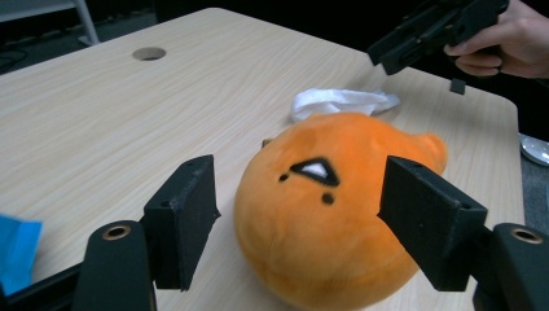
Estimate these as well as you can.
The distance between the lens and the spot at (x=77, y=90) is 14 inches.
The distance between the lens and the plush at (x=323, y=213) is 5 inches.
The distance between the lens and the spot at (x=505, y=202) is 11 inches.
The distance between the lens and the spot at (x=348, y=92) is 13 inches.
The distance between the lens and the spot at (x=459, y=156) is 13 inches.
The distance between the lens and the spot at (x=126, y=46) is 18 inches.
